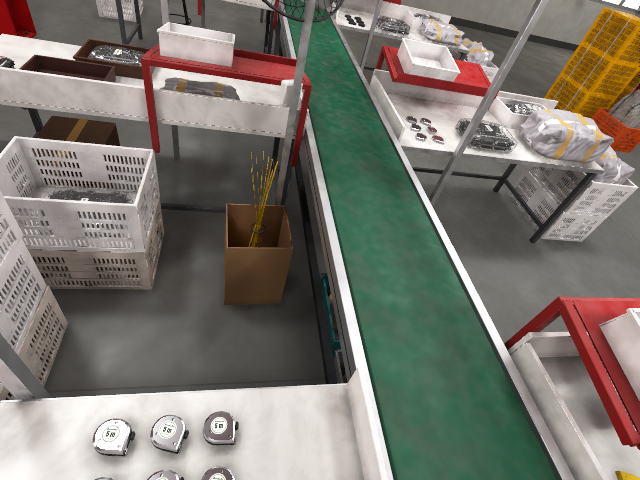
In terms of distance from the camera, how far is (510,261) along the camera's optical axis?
8.720 feet

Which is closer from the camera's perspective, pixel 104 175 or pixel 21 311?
pixel 21 311

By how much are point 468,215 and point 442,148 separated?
3.444 feet

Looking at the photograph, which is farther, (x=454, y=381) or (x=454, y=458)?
(x=454, y=381)

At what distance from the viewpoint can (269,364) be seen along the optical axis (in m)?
1.730

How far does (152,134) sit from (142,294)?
800mm

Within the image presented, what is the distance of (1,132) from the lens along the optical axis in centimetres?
247.4

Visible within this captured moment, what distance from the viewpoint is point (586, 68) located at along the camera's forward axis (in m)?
4.851

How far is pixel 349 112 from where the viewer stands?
6.910 ft

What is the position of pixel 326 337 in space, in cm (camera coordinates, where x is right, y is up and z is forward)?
(2.9, -43.9, 162.3)

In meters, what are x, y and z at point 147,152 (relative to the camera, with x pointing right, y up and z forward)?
(-0.838, 0.425, 1.750)

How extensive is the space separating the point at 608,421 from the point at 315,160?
4.585 ft

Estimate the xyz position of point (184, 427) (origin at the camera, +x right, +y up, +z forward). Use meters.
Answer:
(-0.303, -0.419, 0.805)

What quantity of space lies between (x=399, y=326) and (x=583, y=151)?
2.026m

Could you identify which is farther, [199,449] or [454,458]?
[454,458]

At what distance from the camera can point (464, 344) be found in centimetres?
112.6

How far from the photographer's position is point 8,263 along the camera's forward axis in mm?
1195

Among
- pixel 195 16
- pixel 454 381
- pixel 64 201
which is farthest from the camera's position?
pixel 195 16

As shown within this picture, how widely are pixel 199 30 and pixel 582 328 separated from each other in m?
1.952

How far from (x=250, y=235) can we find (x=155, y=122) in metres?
0.713

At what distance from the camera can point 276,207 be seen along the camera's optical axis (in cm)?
186.0

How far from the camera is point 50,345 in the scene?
1503 mm

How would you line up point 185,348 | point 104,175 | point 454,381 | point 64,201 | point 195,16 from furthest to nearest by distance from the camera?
point 195,16 > point 104,175 > point 185,348 > point 64,201 > point 454,381
